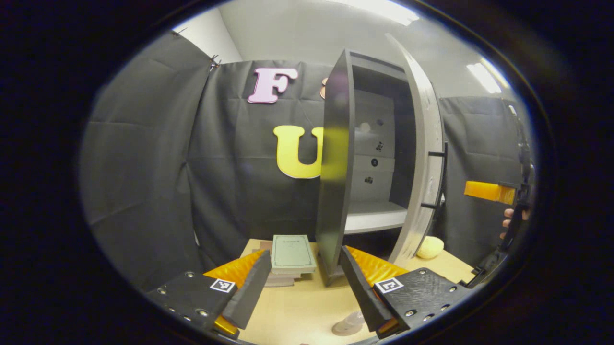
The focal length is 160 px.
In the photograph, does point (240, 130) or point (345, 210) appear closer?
point (345, 210)

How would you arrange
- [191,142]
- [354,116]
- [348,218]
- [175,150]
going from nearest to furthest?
[354,116] < [348,218] < [175,150] < [191,142]

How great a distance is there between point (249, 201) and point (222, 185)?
0.19 meters

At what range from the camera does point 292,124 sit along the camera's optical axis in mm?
836

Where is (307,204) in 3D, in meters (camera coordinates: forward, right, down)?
(0.836, 0.011, 0.189)

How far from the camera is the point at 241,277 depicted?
0.09 m

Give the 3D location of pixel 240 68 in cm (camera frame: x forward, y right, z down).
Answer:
(77.0, -46.5, -86.7)

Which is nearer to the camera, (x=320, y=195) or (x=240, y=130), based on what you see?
(x=320, y=195)

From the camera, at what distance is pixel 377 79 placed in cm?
44.3

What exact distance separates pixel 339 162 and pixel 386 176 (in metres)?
0.42

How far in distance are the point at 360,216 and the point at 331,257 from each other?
0.19 meters

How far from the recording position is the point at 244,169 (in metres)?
0.79

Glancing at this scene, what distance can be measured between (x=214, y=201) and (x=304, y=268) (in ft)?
2.05

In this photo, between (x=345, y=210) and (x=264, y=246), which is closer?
(x=345, y=210)

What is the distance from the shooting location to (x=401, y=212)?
1.721 feet

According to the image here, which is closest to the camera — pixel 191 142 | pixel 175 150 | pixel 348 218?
pixel 348 218

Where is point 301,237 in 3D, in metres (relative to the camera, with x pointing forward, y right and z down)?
(0.716, -0.022, 0.359)

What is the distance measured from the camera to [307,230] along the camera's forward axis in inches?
33.52

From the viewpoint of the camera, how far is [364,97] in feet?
2.15

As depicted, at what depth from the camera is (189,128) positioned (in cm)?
65.6

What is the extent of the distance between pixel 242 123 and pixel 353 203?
2.525ft

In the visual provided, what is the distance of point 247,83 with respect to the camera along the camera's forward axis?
790 mm

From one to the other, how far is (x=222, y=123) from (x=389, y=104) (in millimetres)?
955
